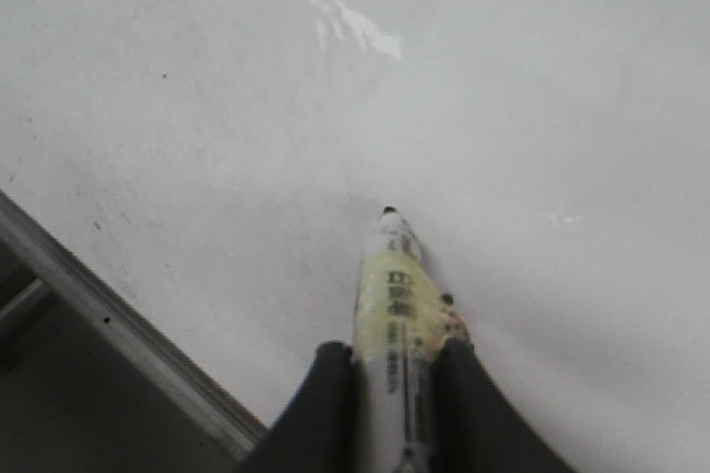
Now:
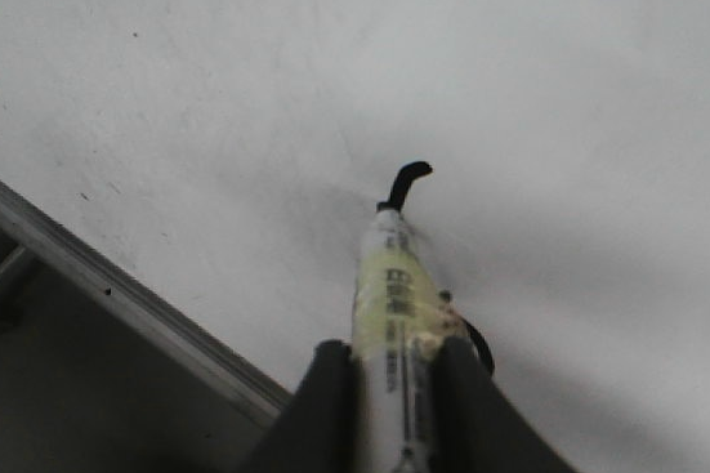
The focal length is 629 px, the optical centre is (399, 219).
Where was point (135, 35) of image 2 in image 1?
[165, 76]
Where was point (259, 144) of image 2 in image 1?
[266, 182]
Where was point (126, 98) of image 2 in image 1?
[149, 134]
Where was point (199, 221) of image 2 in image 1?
[202, 253]
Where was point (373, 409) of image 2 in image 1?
moved
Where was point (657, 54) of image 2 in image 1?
[636, 116]
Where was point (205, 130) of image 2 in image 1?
[218, 167]
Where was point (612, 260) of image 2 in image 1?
[590, 310]
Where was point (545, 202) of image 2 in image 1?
[529, 250]
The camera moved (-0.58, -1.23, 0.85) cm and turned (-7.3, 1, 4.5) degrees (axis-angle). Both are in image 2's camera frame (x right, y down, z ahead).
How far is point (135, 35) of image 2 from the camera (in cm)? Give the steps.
In image 1: (165, 76)
Lens distortion: small
Corrected for the turn = (165, 76) rotated by (7.3, -1, -4.5) degrees = (129, 8)
Shift in y = 8 - 35 = -27 px
Pixels from centre = 8 - 219 = -211 px
Depth = (focal length * move down - pixels from centre * move ahead) / shift = (629 * (-1.23) - (-211) * 0.85) / (-27) = (-773.67 - (-179.35)) / (-27) = -594.32 / (-27) = 22.0 cm
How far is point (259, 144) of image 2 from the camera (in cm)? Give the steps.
In image 1: (266, 182)
Lens distortion: small
Corrected for the turn = (266, 182) rotated by (7.3, -1, -4.5) degrees = (247, 112)
Shift in y = 112 - 144 = -32 px
Pixels from centre = 112 - 219 = -107 px
Depth = (focal length * move down - pixels from centre * move ahead) / shift = (629 * (-1.23) - (-107) * 0.85) / (-32) = (-773.67 - (-90.95)) / (-32) = -682.72 / (-32) = 21.3 cm
